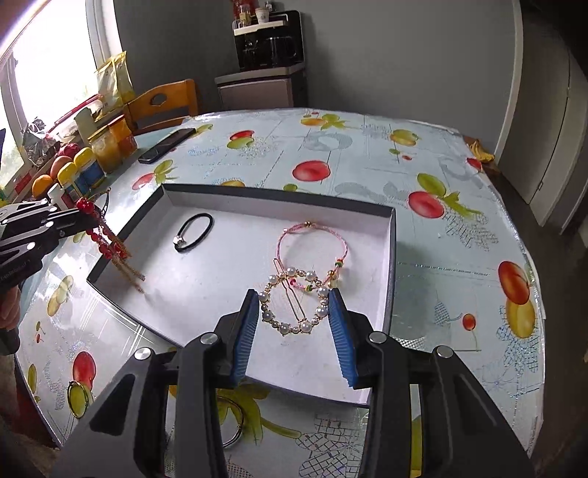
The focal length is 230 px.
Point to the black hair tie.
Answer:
(194, 231)

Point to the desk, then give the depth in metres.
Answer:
(367, 146), 0.357 metres

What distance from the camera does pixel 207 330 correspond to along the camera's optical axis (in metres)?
0.176

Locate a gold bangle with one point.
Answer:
(78, 398)

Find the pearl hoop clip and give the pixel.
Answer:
[291,301]

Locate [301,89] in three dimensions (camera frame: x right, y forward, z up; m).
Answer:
(0.054, 1.029, 0.827)

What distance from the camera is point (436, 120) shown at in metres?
1.002

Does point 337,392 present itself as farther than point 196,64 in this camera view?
No

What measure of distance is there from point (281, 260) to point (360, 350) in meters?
0.150

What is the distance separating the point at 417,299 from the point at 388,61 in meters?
1.302

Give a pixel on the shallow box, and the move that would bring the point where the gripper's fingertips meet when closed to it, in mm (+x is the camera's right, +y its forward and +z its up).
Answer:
[392,235], offset (86, 52, 41)

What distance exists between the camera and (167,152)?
449mm

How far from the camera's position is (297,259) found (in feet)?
0.711

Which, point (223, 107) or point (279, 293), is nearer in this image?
point (279, 293)

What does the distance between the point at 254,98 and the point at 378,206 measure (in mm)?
1023

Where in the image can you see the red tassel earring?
(104, 250)

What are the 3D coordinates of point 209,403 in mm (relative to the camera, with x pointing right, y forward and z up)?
(-23, 48, -46)

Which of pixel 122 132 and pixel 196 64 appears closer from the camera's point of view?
pixel 122 132

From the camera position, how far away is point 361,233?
0.751ft

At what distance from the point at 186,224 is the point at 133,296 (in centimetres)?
11.2

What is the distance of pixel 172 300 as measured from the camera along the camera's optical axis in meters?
0.198

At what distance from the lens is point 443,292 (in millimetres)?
176

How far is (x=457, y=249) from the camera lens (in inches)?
7.99
